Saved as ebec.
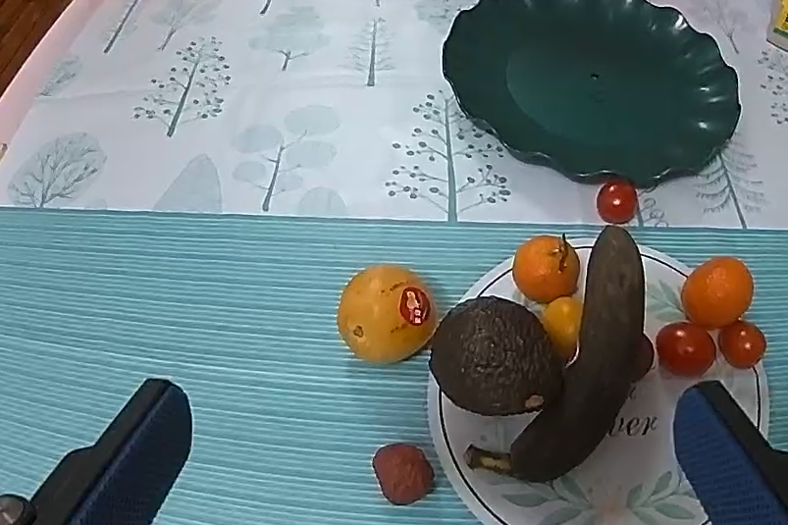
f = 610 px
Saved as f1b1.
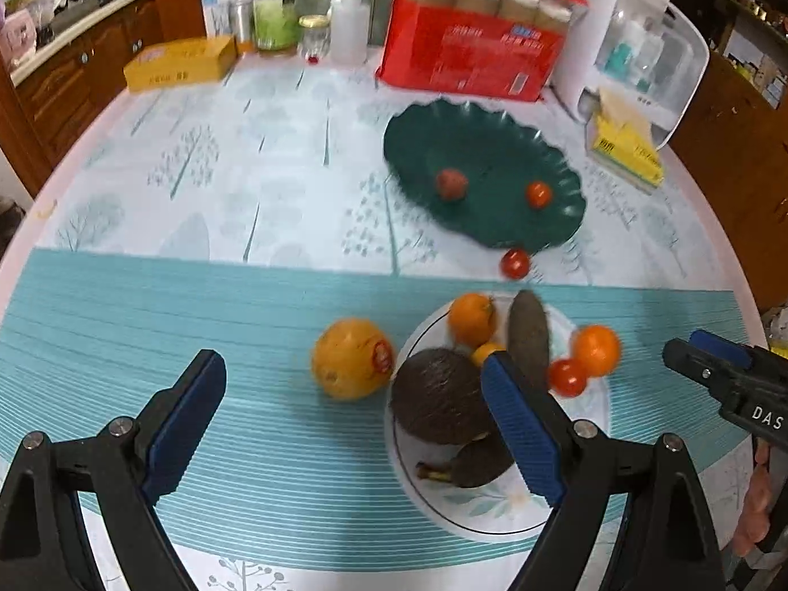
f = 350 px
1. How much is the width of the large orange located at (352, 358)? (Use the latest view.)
Around 2.0 in across.
